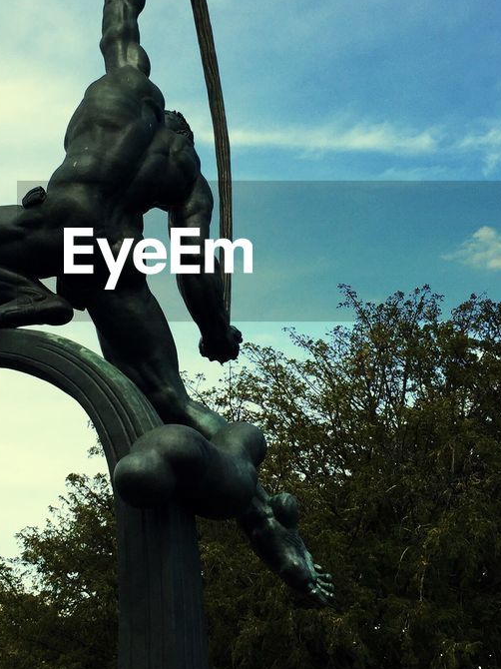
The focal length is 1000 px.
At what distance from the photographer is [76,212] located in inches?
233

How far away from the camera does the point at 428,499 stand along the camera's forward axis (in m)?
18.0

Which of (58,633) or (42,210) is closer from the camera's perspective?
(42,210)

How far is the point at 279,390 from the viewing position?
64.7ft

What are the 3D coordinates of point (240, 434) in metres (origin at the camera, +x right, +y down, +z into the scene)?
(-0.07, 0.59, 5.98)

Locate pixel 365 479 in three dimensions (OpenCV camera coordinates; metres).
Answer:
(1.99, 2.52, 17.95)

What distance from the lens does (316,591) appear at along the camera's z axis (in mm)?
6240

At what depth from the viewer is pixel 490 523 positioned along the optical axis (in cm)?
1641

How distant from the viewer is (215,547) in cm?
1786

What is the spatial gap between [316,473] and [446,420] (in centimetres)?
255

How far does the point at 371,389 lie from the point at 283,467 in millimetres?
2399

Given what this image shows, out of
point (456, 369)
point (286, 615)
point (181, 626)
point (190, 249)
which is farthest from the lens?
point (456, 369)

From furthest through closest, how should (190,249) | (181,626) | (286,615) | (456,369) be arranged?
(456,369) > (286,615) > (190,249) > (181,626)

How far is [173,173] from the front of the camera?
6.37 metres

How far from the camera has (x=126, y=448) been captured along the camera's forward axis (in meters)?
5.70

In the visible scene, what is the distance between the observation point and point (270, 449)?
1820 cm

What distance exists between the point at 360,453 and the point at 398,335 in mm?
2528

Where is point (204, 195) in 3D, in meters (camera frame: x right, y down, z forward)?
(-0.31, -0.92, 6.53)

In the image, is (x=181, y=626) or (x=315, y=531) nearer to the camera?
(x=181, y=626)

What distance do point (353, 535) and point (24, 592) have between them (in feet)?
23.9

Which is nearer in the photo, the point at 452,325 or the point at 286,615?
the point at 286,615

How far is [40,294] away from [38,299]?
1.6 inches

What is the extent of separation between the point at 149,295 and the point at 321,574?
2.04m
